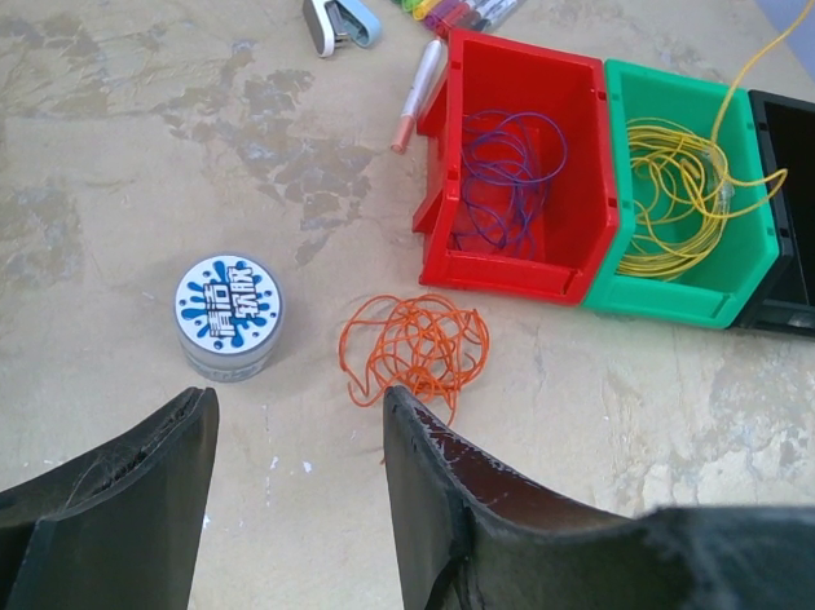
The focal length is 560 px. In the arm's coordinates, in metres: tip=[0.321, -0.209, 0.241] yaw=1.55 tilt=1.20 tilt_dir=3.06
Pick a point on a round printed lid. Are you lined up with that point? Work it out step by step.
Round printed lid: at (225, 296)
Going straight down, the gripper lands at: (258, 469)
Offset right in the image ≈ -0.026 m
Offset up in the image ≈ 0.088 m
Image right, in the arm's axes = (cos(yaw), sin(yaw)) = (cos(1.55), sin(1.55)) = (0.021, 1.000)
Image up, in the arm's axes = (-sin(yaw), cos(yaw)) = (-1.000, 0.021)
Move = offset right × image right + offset up × image up = -0.026 × (0.021, 1.000) + 0.088 × (-1.000, 0.021) = (-0.089, -0.024) m
Target = tip + move = (0.321, -0.209) + (-0.089, -0.024) = (0.232, -0.233) m
Distance to move = √((-0.089)² + (-0.024)²) = 0.092 m
Lined up (within 0.02 m)? 0.092 ≥ 0.02, so no
